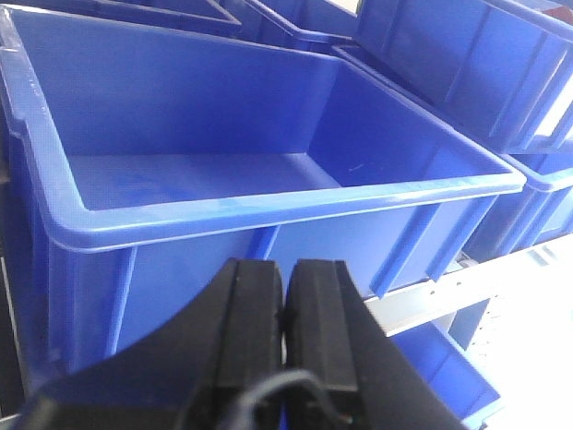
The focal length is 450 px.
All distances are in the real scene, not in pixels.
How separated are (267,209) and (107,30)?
31.3 cm

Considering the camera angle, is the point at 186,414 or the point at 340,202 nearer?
the point at 186,414

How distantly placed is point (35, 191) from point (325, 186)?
479mm

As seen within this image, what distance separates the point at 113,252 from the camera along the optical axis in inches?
10.09

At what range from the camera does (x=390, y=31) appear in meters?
0.772

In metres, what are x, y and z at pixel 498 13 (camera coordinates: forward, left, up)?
(0.596, -0.278, 0.265)

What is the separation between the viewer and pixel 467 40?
644 mm

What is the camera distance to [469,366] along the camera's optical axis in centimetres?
101.7

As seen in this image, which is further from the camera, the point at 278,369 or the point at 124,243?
the point at 124,243

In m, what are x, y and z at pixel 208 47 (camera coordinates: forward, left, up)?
(0.547, 0.095, 0.205)

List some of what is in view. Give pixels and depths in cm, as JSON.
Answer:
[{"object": "blue box", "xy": [269, 199], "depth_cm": 31.1}]

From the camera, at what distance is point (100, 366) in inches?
2.66

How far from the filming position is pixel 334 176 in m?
0.710

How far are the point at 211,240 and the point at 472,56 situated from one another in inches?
20.35

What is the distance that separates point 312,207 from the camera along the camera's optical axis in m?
0.326

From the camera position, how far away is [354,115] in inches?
26.25

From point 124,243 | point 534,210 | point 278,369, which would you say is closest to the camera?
point 278,369

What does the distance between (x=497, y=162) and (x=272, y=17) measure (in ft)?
1.665
